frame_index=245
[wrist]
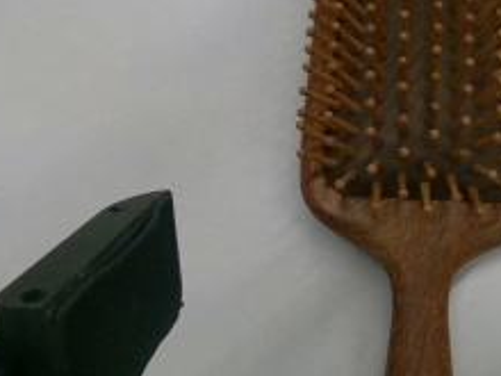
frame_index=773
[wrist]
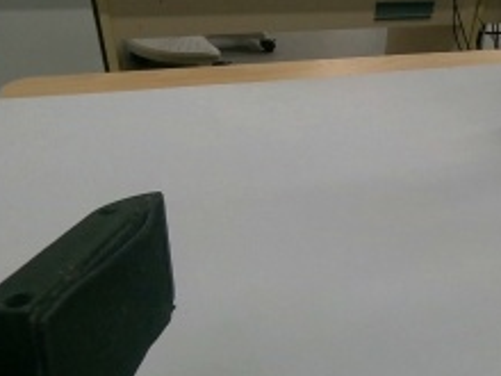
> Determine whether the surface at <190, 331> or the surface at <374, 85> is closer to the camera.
The surface at <190, 331>.
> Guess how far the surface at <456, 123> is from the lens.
Approx. 37.0 cm.
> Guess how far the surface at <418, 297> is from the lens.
Approx. 22.5 cm.
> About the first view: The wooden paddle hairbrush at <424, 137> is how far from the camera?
Approx. 15.0 cm.
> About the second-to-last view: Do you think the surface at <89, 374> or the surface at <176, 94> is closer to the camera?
The surface at <89, 374>.
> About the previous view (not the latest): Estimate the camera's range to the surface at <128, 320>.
Approx. 7.9 cm.
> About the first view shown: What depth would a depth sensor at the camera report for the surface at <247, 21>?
Approx. 20.9 cm.
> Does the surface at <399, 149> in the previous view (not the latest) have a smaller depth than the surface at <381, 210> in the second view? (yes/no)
Yes.
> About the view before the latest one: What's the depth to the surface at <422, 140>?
Approx. 15.0 cm.
